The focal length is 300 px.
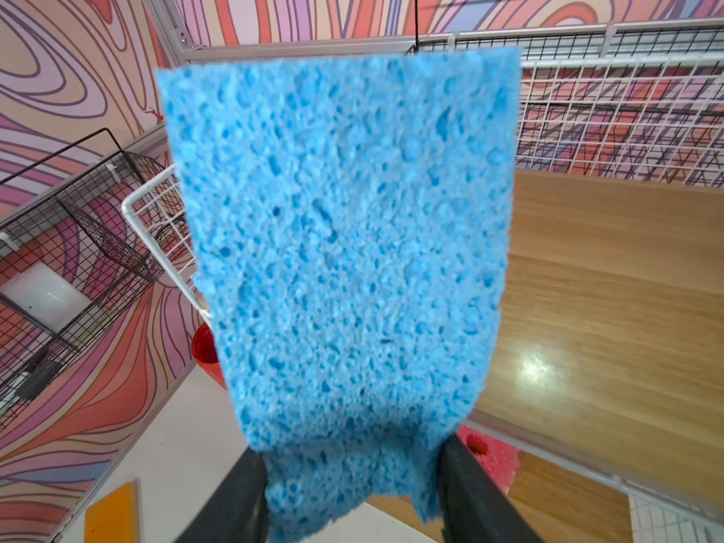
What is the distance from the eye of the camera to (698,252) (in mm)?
174

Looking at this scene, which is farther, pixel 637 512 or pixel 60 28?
pixel 60 28

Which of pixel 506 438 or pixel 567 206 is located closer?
pixel 506 438

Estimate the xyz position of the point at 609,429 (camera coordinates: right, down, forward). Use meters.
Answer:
(0.096, 0.057, 0.122)

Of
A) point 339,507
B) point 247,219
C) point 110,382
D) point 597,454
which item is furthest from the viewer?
point 110,382

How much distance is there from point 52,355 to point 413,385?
1.667ft

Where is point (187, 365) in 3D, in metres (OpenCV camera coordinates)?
(-0.390, 0.197, 0.663)

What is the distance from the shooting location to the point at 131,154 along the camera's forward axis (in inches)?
18.22

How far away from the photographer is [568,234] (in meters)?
0.192

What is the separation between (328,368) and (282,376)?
0.011 meters

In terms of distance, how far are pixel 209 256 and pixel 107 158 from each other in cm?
55.7

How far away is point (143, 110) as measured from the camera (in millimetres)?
508

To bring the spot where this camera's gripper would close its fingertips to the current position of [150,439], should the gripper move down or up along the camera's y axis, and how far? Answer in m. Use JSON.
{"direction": "down", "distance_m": 0.244}

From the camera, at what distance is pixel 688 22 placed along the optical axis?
281 mm

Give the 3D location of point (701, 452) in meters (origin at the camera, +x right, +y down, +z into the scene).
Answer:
(0.121, 0.061, 0.114)

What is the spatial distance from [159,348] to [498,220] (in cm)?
75.1

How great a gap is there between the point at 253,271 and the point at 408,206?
0.034 metres

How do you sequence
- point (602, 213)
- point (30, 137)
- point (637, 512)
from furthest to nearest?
point (30, 137)
point (637, 512)
point (602, 213)

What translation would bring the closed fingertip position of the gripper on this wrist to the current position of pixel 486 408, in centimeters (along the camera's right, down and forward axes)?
(5.7, 0.5, 3.7)

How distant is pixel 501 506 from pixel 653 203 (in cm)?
22.8

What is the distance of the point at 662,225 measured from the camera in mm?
190

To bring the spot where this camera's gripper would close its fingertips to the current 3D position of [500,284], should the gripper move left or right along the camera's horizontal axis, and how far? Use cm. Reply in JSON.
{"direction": "right", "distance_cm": 3.5}

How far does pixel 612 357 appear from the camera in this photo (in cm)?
13.9

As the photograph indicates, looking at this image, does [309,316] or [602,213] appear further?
[602,213]

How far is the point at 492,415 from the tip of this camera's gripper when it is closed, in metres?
0.070

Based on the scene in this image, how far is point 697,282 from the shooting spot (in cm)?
16.1

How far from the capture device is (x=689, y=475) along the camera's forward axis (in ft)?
0.364
